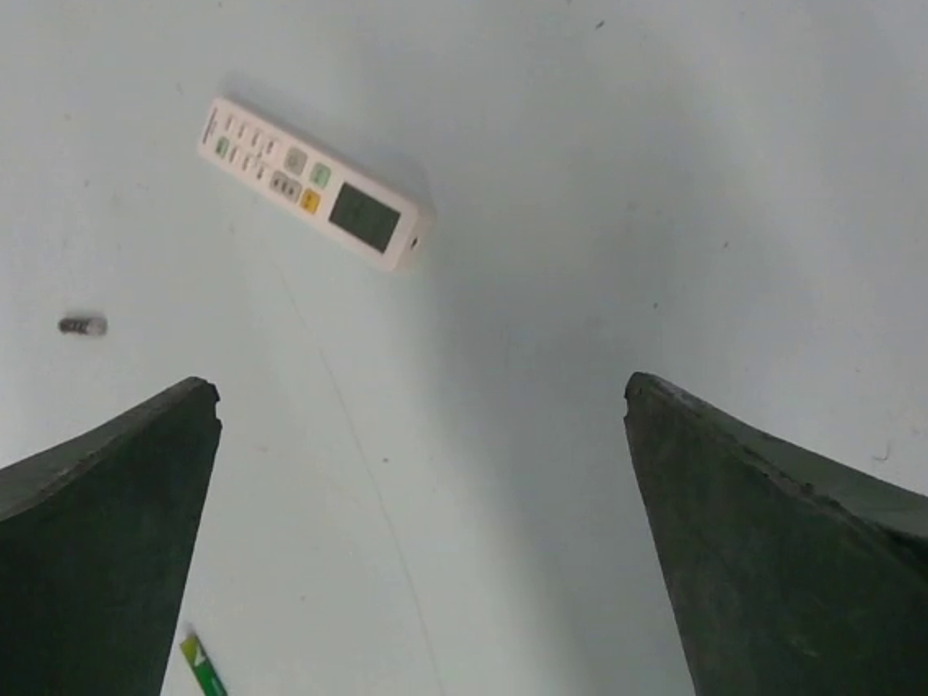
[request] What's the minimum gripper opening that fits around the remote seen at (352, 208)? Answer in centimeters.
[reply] Just about 3.6 centimeters.
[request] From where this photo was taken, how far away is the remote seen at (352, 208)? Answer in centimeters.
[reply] Somewhere near 34.2 centimeters.
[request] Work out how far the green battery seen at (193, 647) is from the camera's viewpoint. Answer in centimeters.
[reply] It's roughly 43.3 centimeters from the lens.
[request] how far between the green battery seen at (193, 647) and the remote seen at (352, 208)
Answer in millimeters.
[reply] I'd say 294 millimeters.
